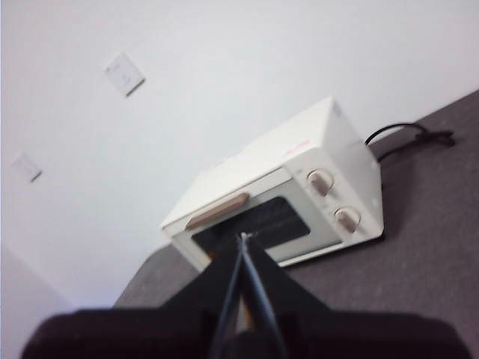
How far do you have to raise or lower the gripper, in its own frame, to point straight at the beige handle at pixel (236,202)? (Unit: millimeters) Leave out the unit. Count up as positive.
-151
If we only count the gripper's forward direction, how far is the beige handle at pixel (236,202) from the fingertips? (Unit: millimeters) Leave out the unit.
358
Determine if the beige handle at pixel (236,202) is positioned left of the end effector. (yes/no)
Yes
